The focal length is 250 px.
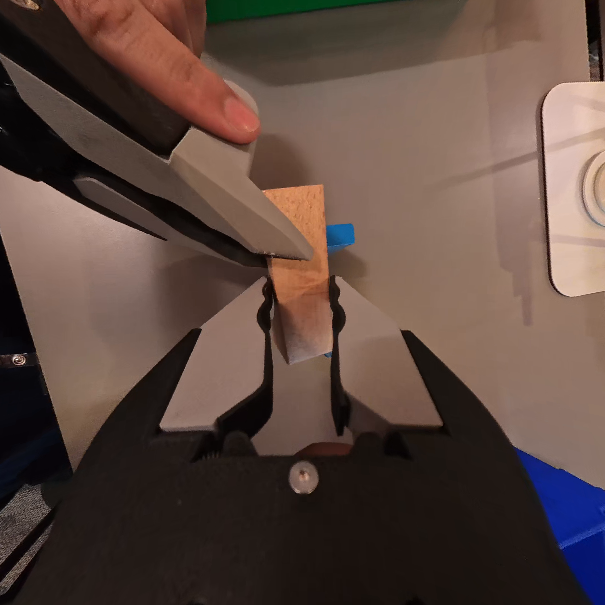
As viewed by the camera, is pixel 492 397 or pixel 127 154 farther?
pixel 492 397

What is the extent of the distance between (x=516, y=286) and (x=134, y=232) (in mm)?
386

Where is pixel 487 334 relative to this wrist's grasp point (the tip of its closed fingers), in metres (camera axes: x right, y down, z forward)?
(0.203, 0.049, 0.125)

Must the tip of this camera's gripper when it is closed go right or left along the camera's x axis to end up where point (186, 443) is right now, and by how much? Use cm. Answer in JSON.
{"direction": "left", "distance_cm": 2.7}

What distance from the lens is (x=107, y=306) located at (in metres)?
0.214

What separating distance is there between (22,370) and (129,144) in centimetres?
33.1

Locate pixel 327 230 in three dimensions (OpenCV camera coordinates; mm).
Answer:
(18, -51, 180)

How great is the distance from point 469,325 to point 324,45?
1.005 feet

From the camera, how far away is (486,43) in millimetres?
254

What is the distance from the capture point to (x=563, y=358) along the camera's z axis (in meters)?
0.296

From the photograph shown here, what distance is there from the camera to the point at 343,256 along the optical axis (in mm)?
245

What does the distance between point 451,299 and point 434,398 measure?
23.3 centimetres

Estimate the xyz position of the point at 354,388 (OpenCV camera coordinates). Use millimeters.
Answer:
(15, 24, 72)

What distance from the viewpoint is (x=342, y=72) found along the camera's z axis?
0.765 ft

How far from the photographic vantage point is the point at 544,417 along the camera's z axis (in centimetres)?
29.7

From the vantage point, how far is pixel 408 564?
40 millimetres

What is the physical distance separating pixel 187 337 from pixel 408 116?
0.288 meters

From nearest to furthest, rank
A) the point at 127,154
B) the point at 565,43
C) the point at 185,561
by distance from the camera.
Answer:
the point at 185,561 → the point at 127,154 → the point at 565,43

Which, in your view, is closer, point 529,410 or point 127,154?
point 127,154

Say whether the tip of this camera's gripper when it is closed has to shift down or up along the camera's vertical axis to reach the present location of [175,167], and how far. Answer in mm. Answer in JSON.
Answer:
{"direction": "up", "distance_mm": 26}

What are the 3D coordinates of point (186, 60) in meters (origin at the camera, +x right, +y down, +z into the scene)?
(-0.037, -0.076, 0.080)

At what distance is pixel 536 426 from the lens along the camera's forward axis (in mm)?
296

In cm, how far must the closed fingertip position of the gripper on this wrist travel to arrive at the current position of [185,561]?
12.7

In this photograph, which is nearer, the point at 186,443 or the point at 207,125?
the point at 186,443

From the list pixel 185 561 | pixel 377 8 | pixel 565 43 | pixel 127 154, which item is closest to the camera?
pixel 185 561

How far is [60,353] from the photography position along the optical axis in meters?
0.210
